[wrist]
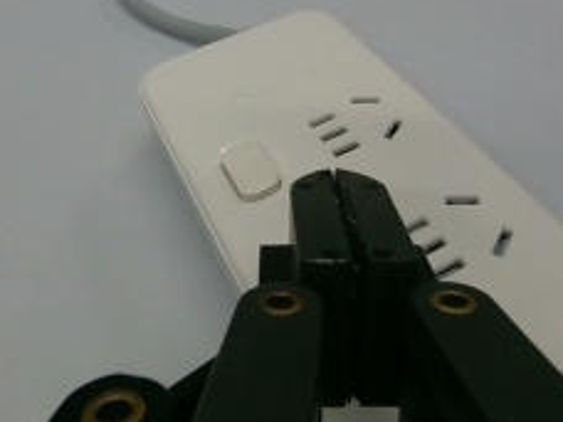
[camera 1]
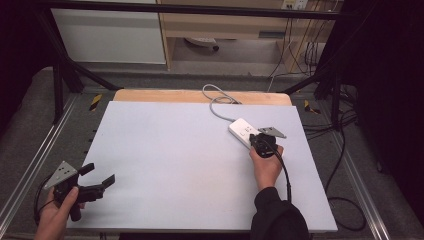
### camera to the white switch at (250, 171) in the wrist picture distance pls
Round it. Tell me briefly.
The camera is 14 centimeters from the white switch at (250, 171) in the wrist picture.

